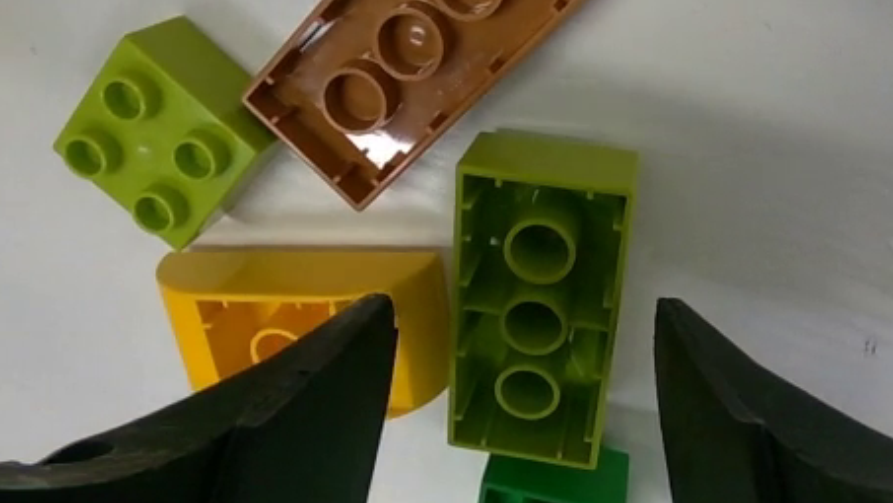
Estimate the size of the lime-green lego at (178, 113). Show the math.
Actual size: about 3.6 cm
Edge pixels: (111, 196), (226, 56)
Size in pixels = sqrt((226 - 111)^2 + (196 - 56)^2) = 181 px
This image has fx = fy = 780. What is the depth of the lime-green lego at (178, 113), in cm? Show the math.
Depth = focal length * actual size / size in pixels = 780 * 3.6 / 181 = 15.5 cm
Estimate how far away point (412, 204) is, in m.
0.164
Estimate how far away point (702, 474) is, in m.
0.101
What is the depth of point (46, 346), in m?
0.197
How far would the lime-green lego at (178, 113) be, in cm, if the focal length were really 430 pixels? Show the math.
Depth = focal length * actual size / size in pixels = 430 * 3.6 / 181 = 8.6 cm
